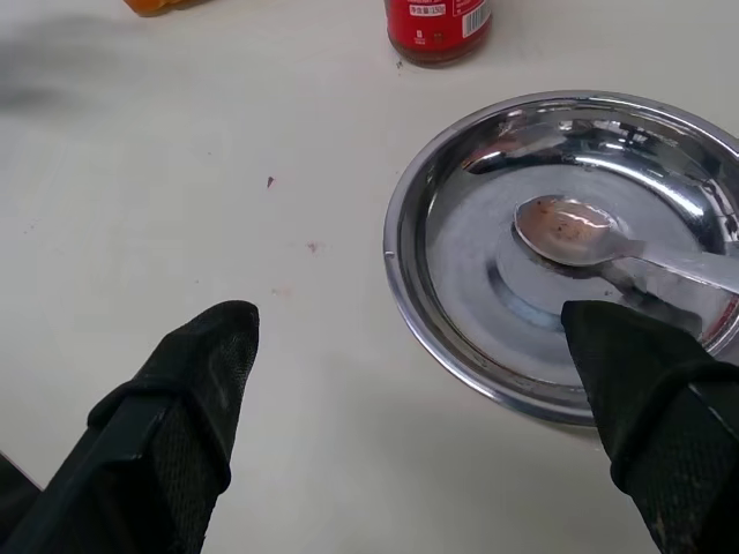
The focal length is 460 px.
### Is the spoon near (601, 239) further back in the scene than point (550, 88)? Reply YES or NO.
NO

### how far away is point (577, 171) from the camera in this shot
19.6 cm

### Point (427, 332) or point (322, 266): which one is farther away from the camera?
point (322, 266)

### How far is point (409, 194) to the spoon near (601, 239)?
7.8 cm

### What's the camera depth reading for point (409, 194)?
18.8 cm

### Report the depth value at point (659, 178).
18.3 cm

